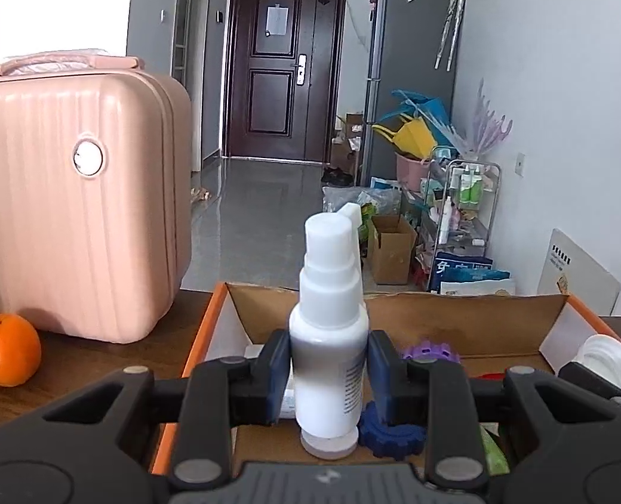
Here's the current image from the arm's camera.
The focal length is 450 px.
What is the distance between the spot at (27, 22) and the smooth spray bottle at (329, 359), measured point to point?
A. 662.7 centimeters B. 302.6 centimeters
B
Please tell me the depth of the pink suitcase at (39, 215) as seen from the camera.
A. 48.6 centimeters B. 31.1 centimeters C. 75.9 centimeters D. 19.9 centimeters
B
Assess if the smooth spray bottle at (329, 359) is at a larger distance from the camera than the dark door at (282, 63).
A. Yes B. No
B
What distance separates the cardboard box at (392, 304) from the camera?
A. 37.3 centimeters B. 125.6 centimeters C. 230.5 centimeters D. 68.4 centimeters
A
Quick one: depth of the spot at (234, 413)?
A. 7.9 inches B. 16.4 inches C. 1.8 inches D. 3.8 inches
D
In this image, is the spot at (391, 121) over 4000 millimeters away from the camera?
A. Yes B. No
B
